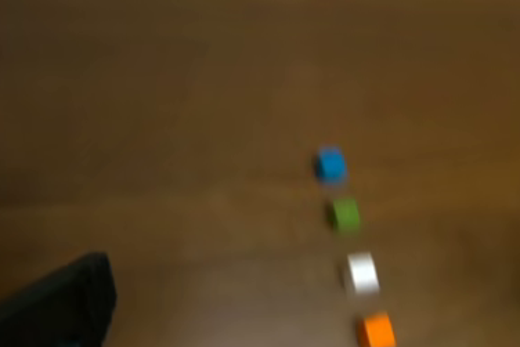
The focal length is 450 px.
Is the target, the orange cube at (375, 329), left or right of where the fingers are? right
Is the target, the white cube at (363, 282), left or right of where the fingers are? right
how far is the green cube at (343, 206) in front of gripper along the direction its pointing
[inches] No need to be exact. 13 inches
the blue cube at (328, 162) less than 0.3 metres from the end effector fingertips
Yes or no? no
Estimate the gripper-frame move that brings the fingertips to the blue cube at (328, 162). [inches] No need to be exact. left: 1 inch; down: 8 inches; forward: 15 inches
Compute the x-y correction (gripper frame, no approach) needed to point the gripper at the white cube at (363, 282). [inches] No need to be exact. right: 1 inch, down: 11 inches
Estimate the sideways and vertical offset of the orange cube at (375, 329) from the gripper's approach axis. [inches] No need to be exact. right: 1 inch / down: 12 inches
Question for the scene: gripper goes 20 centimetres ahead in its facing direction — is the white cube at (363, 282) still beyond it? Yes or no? yes
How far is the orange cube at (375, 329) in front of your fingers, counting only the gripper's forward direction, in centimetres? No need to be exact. 23 centimetres
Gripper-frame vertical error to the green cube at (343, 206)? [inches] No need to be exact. down: 9 inches
